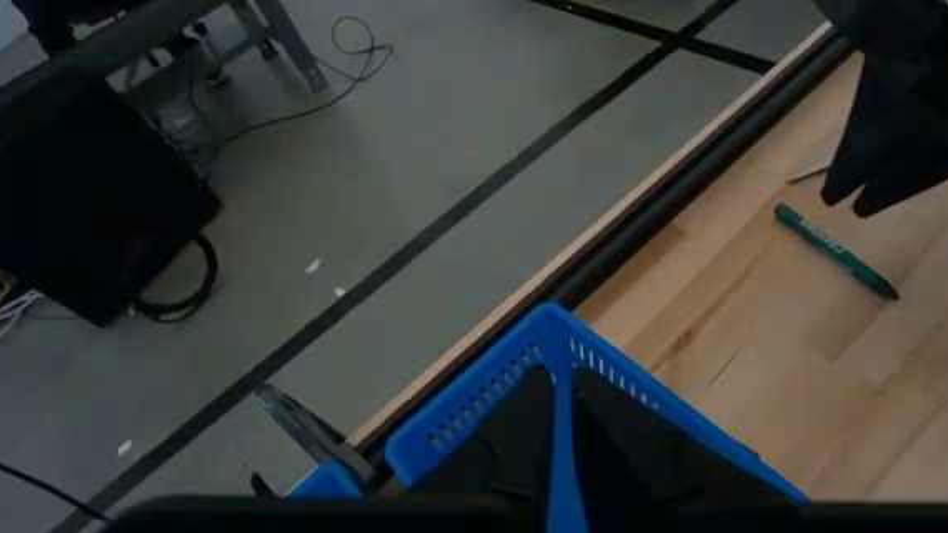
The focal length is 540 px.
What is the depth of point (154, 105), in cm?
221.1
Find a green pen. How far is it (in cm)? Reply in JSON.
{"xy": [842, 257], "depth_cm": 31.1}
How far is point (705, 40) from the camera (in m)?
1.896
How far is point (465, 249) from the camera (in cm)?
159.6
